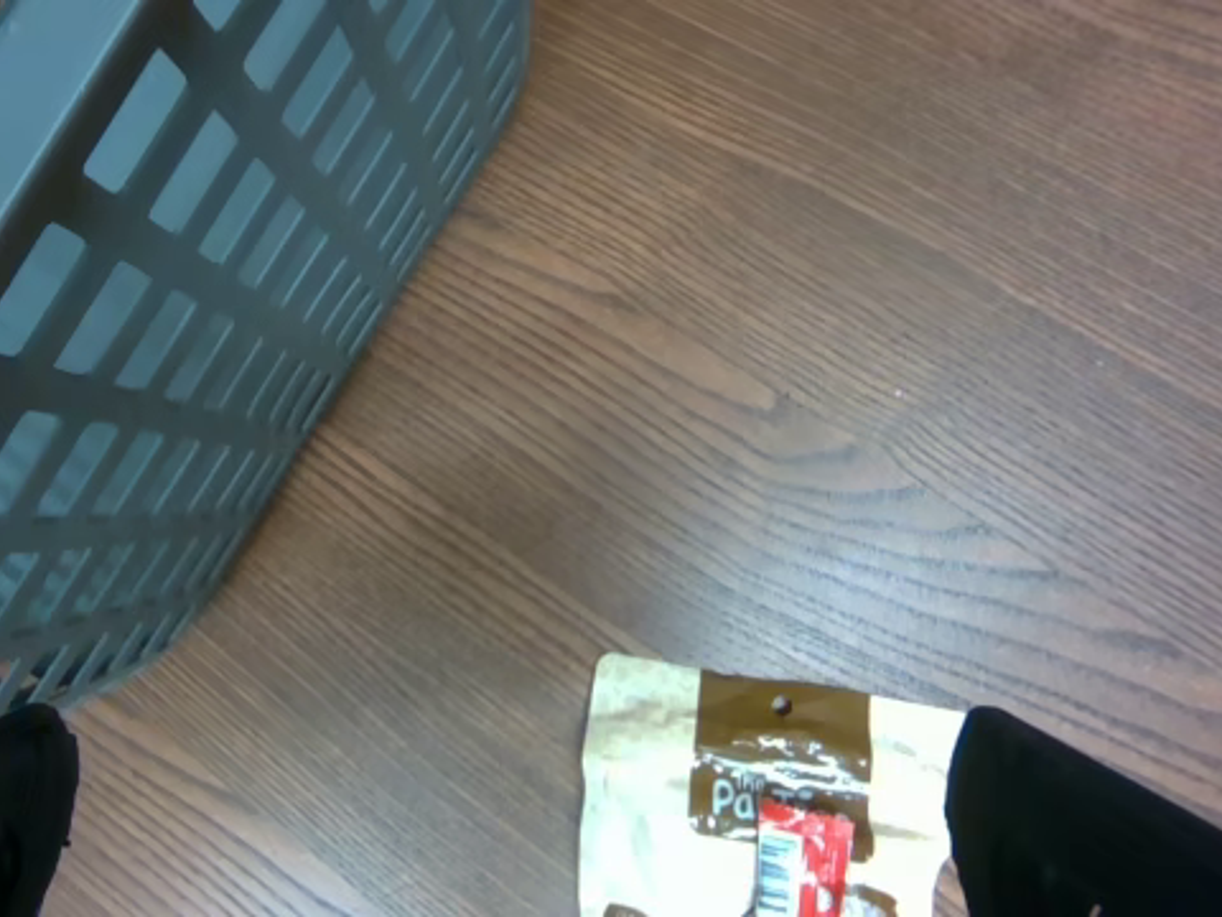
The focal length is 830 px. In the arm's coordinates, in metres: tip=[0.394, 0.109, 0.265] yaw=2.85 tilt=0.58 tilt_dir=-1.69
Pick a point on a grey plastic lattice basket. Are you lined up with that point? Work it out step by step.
Grey plastic lattice basket: at (110, 194)
Going straight down, the gripper lands at: (568, 605)
Offset right in the picture ≈ -0.078 m
Offset up in the picture ≈ 0.088 m
Picture right, in the arm's axes = (cos(yaw), sin(yaw)) = (cos(2.85), sin(2.85)) = (-0.958, 0.287)
Picture up, in the arm's axes = (-sin(yaw), cos(yaw)) = (-0.287, -0.958)
Move = offset right × picture right + offset up × picture up = -0.078 × (-0.958, 0.287) + 0.088 × (-0.287, -0.958) = (0.049, -0.107) m
New position = tip + move = (0.394, 0.109) + (0.049, -0.107) = (0.443, 0.002) m
Distance to move = √(0.049² + (-0.107)²) = 0.118 m
Lined up (within 0.02 m)? 0.118 ≥ 0.02, so no
